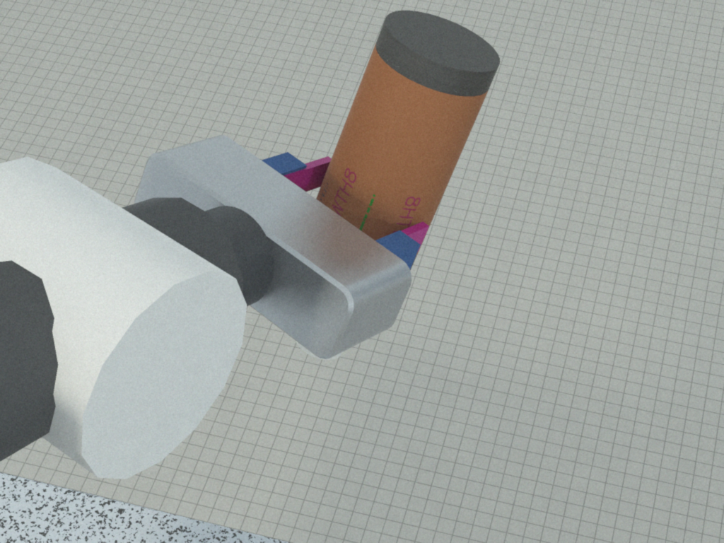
1. How far does the bottle at pixel (x=407, y=124) lie from the point of view of this shot?
a: 0.47 metres
b: 0.81 metres
b
2. What distance is the point at (x=224, y=345) from the camera at?
a: 0.44 metres
b: 0.68 metres
b
3. Of the point at (x=6, y=307) and the point at (x=593, y=35), is the latter farther from the camera?
a: No
b: Yes
b
4. From this vantage point, how far off is the point at (x=373, y=524)?
a: 1.23 metres
b: 2.09 metres
b
5. How much distance separates the camera from the point at (x=689, y=191)?
a: 2.52 metres
b: 0.45 metres
c: 0.80 metres
d: 1.42 metres
a
6. How far back from the lens is the point at (x=140, y=325)?
a: 0.62 metres
b: 1.13 metres
a
7. How far is the bottle at pixel (x=407, y=124) located from the point at (x=593, y=35)?
a: 1.30 metres
b: 2.06 metres
c: 3.27 metres
b
8. Does the point at (x=683, y=85) fall at a range of less than 6 metres from the camera?
a: Yes
b: No
a
